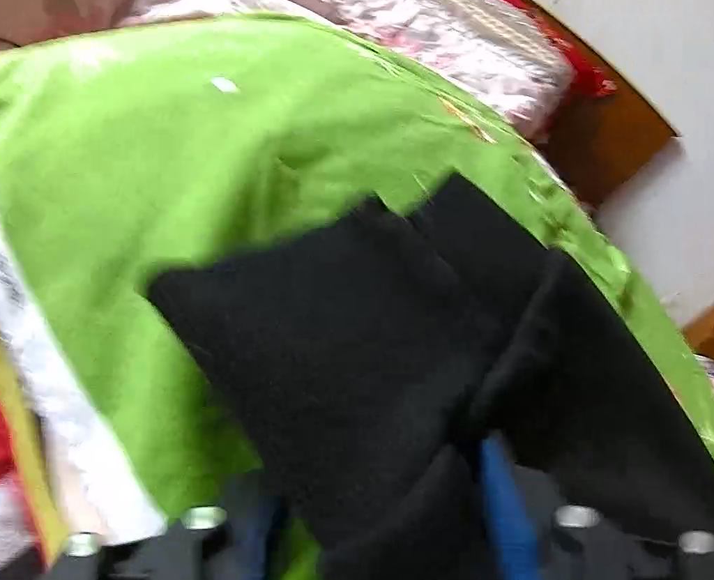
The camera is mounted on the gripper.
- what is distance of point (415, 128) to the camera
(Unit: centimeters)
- Its depth is about 24.9 cm.
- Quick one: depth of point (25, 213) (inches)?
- It's 5.3 in away.
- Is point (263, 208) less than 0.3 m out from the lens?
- Yes.
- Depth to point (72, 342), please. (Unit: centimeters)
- Maybe 11.7 cm.
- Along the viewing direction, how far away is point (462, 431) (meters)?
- Point (462, 431) sits about 0.115 m away.
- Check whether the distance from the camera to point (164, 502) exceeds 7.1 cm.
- Yes.
